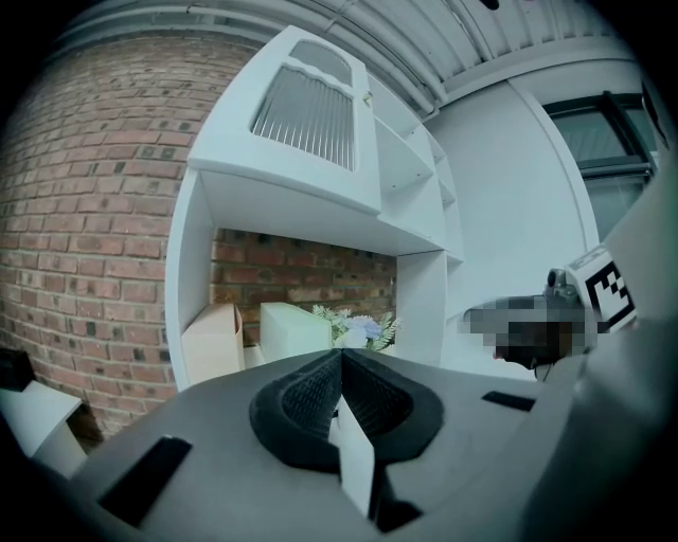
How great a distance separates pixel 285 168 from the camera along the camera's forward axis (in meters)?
0.18

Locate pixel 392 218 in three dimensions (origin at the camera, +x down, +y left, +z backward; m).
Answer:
(-0.242, -0.245, -0.710)

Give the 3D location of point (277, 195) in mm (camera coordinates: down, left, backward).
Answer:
(-111, 93, -215)

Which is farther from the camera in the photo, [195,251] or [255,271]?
[255,271]

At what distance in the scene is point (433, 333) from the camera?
1.762 ft

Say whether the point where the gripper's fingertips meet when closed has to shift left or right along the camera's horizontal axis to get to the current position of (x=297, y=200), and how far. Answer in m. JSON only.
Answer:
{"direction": "left", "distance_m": 0.075}

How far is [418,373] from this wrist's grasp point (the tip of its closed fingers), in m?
0.05

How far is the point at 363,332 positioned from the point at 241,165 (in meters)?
0.31

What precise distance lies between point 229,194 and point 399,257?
660mm

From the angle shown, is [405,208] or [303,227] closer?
[303,227]

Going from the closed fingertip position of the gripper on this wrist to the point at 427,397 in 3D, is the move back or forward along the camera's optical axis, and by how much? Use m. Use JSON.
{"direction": "back", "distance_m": 0.061}

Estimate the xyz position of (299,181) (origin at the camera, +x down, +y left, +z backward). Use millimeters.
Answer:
(-117, 54, -191)

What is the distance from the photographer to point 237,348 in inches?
5.68

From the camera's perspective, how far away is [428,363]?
1.750 ft

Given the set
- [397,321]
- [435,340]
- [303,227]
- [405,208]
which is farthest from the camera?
[405,208]

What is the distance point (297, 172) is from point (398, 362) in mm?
232

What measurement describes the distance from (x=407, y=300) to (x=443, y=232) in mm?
312

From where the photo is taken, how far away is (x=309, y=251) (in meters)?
0.54

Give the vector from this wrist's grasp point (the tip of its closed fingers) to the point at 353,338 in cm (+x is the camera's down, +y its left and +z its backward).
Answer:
(7.0, -1.6, -16.4)

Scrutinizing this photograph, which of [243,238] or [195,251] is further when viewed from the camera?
[243,238]

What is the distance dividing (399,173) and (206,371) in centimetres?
77.4

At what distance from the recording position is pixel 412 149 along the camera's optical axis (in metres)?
0.44

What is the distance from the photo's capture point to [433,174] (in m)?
0.54

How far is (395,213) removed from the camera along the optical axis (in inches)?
27.50

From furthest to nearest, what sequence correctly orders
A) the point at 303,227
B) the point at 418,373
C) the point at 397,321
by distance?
the point at 303,227 → the point at 397,321 → the point at 418,373

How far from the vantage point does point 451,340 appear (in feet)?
2.25

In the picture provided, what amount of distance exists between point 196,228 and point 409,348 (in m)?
0.78
